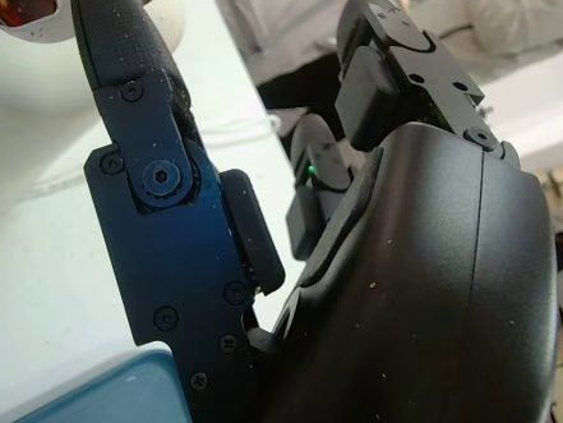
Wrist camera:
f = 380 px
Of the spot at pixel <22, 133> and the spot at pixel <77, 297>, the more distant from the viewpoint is the spot at pixel <77, 297>.
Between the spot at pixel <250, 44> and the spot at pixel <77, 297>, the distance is 1.94 metres.
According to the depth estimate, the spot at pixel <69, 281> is 0.26 metres from the camera.
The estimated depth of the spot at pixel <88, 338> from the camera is 0.26 metres.
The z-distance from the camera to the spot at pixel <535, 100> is 3.23 metres.
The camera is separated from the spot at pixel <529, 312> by 0.06 metres.
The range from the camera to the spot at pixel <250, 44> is 1.97 metres.
